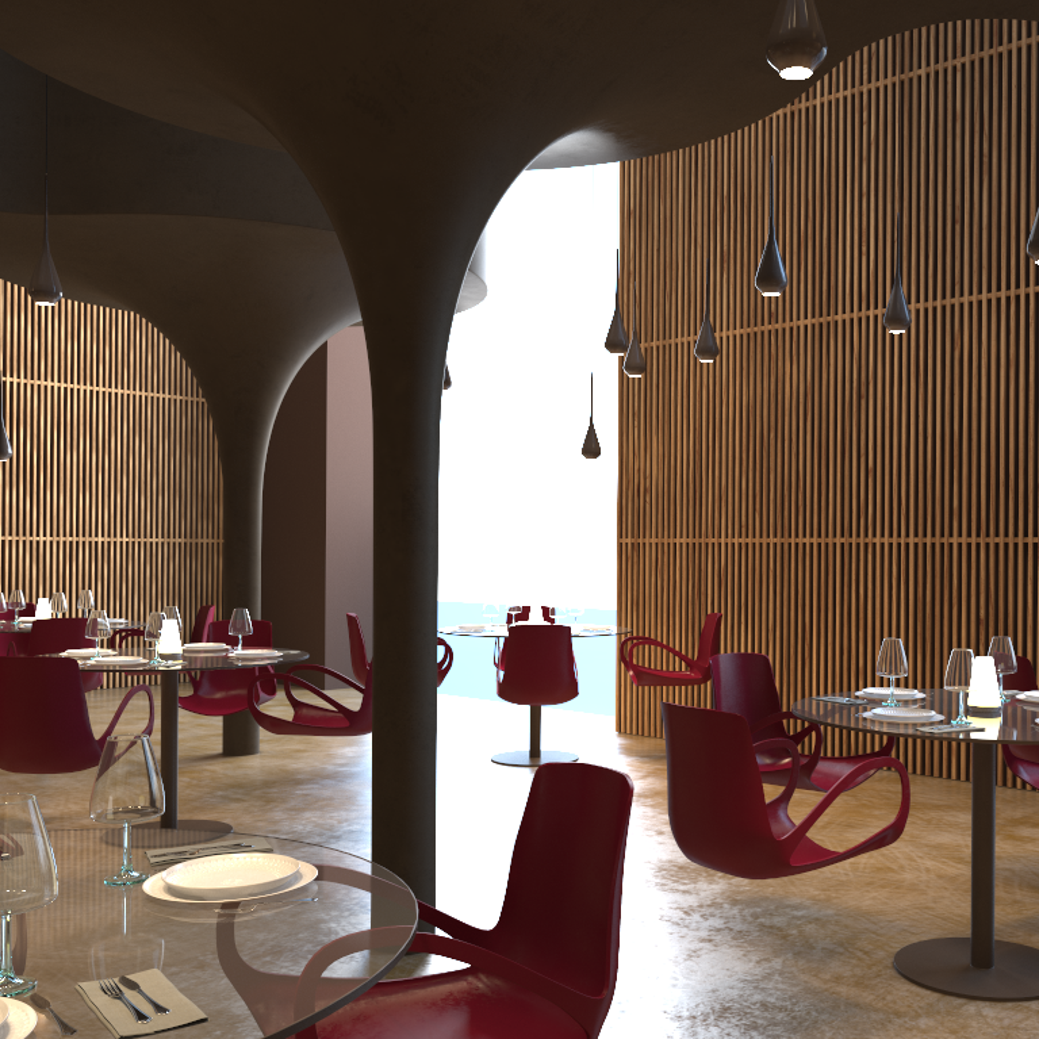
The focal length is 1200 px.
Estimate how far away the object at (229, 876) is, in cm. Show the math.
Edge pixels: (161, 875), (293, 875)
Real span ≈ 26.6 cm
Span in the image = 293 - 161 = 132 px
Depth = focal length * real span / span in the image = 1200 * 26.6 / 132 = 241.8 cm
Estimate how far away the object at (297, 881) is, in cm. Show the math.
Edge pixels: (142, 889), (317, 869)
Real span ≈ 35.5 cm
Span in the image = sqrt((317 - 142)^2 + (889 - 869)^2) = 176 px
Depth = focal length * real span / span in the image = 1200 * 35.5 / 176 = 242.0 cm
